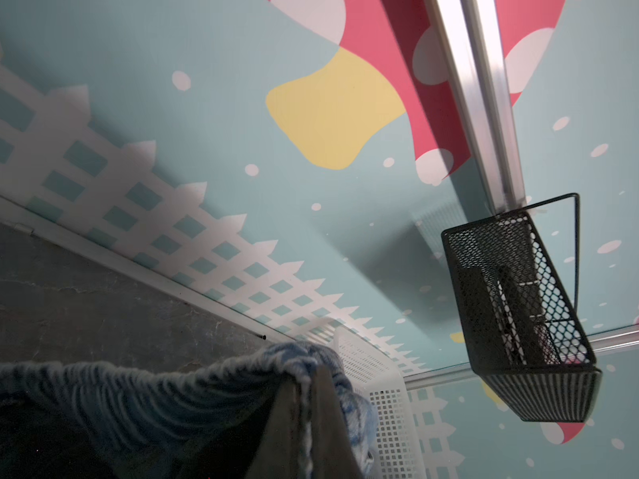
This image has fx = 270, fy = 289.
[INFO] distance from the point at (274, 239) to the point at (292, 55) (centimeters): 21.2
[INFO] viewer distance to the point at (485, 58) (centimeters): 19.1
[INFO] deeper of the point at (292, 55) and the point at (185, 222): point at (185, 222)
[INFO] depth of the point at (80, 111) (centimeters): 22.1
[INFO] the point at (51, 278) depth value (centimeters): 26.3
